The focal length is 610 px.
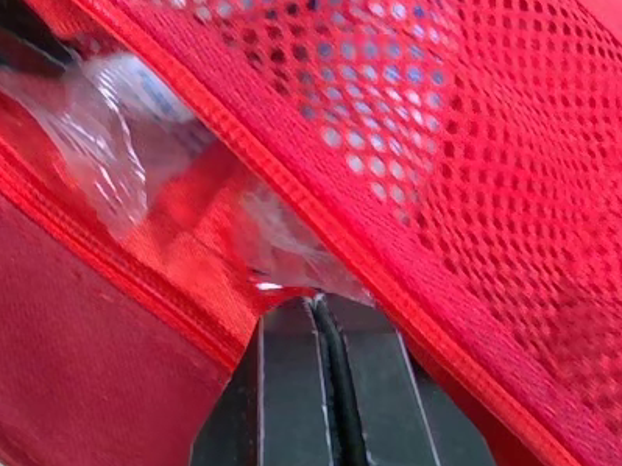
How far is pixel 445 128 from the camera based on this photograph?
0.115 m

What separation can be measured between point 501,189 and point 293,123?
0.144ft

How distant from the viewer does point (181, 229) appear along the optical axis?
0.103m

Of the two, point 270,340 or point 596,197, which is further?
point 596,197

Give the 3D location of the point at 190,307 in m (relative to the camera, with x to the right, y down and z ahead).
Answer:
(-0.020, 0.012, 0.101)

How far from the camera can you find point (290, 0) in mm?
113

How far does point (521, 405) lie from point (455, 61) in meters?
0.072

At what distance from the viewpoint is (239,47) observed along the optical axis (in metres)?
0.103

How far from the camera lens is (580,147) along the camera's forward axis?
138 millimetres

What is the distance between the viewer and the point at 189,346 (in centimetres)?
9.9

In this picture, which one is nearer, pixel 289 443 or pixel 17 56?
pixel 289 443

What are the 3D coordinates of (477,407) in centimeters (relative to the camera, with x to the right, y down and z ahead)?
(2.2, 2.3, 8.2)

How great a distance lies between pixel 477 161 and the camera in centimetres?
11.5

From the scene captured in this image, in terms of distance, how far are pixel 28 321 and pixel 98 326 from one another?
12mm

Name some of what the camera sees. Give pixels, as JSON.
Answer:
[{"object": "clear plastic wrapper", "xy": [114, 128]}]

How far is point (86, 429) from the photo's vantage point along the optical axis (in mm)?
95

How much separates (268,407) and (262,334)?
1.2 centimetres

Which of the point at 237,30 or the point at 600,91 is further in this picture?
the point at 600,91
